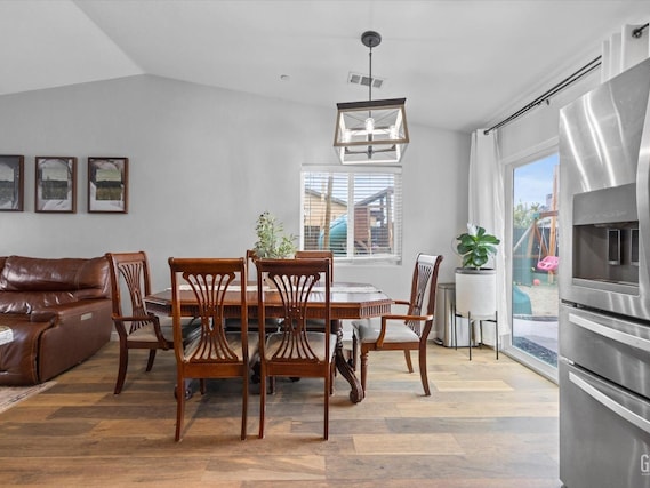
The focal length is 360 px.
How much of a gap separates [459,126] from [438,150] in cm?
35

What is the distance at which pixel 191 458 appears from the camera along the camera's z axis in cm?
193

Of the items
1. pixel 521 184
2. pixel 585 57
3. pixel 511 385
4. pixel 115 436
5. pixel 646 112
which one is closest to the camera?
pixel 646 112

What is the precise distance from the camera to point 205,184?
14.0ft

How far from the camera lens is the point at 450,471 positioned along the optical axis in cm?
184

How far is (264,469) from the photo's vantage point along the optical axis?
1.85 m

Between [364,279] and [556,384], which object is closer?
[556,384]

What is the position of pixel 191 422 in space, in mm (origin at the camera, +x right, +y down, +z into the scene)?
(-868, 1155, 2314)

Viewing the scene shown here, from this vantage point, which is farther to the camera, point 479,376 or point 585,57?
point 479,376

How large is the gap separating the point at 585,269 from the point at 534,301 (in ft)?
7.37

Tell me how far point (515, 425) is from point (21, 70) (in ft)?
18.0

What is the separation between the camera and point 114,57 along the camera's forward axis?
3.77m

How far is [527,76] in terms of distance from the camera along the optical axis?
9.60 ft

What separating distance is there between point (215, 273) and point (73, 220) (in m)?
3.17

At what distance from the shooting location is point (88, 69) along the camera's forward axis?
3906mm

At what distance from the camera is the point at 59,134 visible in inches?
164

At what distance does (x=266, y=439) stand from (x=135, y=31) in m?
3.59

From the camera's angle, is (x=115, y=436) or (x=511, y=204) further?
(x=511, y=204)

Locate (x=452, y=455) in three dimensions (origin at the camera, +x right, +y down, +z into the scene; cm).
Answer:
(70, 116, 198)

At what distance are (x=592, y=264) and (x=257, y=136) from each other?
143 inches

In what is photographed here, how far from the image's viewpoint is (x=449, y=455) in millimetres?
1976

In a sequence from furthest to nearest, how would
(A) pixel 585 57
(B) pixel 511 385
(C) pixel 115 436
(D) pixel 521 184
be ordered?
(D) pixel 521 184 > (B) pixel 511 385 > (A) pixel 585 57 > (C) pixel 115 436

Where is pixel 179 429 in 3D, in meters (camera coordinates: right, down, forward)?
(-0.85, 1.08, 2.08)
